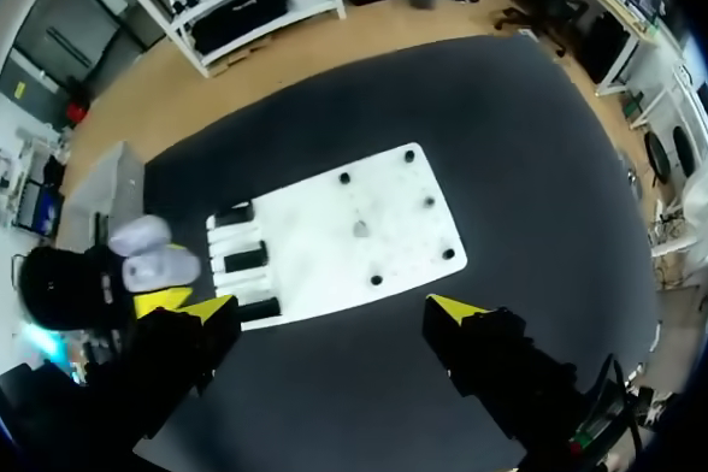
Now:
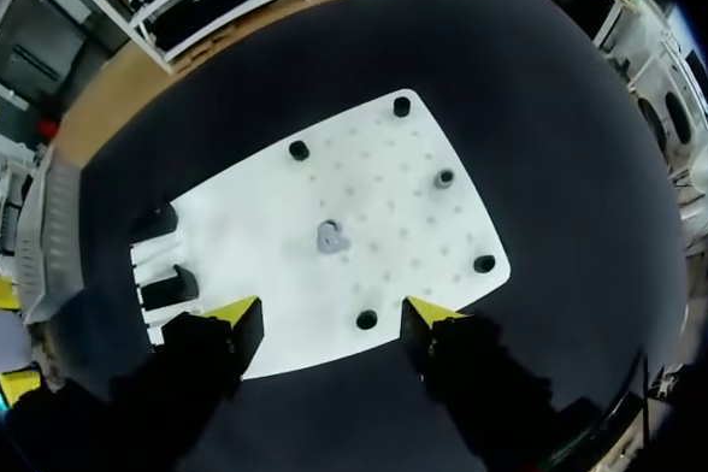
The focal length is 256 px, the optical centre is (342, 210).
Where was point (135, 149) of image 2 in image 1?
[211, 156]
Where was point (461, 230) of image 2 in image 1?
[437, 233]
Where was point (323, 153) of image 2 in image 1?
[359, 181]
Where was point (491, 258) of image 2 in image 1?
[452, 251]
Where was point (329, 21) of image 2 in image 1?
[366, 79]
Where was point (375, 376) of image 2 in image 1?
[378, 319]
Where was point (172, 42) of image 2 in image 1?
[211, 47]
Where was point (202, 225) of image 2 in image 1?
[276, 217]
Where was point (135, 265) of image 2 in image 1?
[211, 243]
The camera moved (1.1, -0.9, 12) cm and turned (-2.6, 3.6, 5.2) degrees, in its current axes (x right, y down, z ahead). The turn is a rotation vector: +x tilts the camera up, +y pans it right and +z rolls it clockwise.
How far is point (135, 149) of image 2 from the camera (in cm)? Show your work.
Same point in image 1: (211, 156)
Lens distortion: too large to triangulate
Estimated depth ≈ 22.9 cm
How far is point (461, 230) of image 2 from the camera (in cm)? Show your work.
Same point in image 1: (437, 233)
Lens distortion: too large to triangulate
Estimated depth ≈ 15.3 cm
